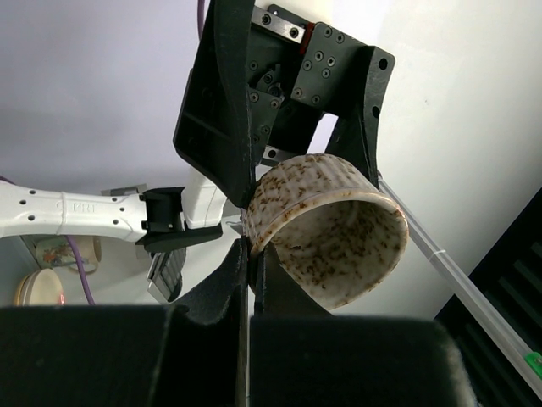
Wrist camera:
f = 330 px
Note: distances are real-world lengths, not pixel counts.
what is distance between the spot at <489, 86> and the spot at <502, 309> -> The actual distance between the spot at <489, 86> and the spot at <502, 309> is close to 1262 millimetres.
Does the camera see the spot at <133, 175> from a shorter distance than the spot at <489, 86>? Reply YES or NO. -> YES
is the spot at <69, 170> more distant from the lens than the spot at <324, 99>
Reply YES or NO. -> YES
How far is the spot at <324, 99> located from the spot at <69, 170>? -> The spot at <324, 99> and the spot at <69, 170> are 681 millimetres apart.
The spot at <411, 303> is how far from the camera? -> Relative to the camera, the spot at <411, 303> sits at a depth of 1868 millimetres.
